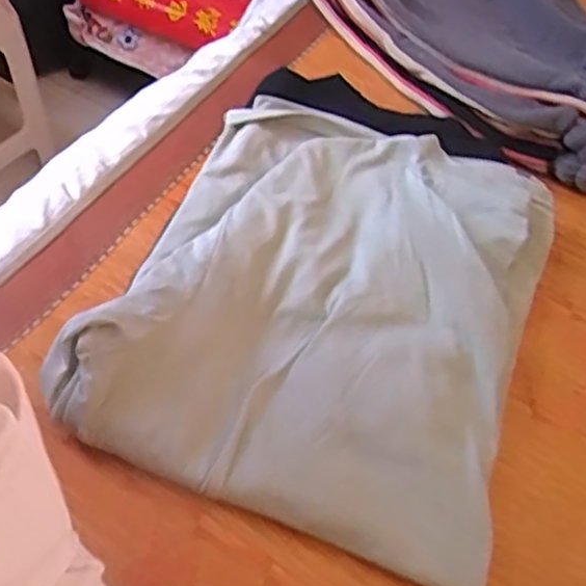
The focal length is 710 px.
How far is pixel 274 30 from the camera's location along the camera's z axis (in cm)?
72.2

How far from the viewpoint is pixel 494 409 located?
47.7cm

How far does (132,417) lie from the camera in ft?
1.360

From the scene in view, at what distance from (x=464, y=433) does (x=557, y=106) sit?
315 millimetres

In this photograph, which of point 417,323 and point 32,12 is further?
point 32,12

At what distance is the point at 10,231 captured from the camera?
20.40 inches

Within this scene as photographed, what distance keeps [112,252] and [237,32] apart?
31.3 cm

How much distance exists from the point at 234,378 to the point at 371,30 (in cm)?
41.8

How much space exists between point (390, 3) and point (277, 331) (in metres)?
0.400

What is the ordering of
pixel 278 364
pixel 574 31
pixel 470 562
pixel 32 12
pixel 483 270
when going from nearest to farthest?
1. pixel 470 562
2. pixel 278 364
3. pixel 483 270
4. pixel 574 31
5. pixel 32 12

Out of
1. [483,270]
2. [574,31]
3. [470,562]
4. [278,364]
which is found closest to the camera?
[470,562]

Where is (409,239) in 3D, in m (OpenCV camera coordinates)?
(0.085, -0.040, 0.532)

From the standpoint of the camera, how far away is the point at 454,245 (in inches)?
21.06

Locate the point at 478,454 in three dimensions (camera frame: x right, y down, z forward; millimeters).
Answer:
(112, 99, 456)

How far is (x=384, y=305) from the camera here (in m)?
0.497

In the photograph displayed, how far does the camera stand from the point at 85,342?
0.414 meters

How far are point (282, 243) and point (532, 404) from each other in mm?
204

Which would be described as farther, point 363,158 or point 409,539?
point 363,158

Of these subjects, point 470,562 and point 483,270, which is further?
point 483,270

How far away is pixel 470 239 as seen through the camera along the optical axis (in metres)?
0.543

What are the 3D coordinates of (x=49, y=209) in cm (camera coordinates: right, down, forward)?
(-19.1, -6.5, 53.3)

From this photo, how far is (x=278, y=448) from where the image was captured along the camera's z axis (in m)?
0.440

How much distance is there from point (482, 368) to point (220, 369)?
6.76 inches
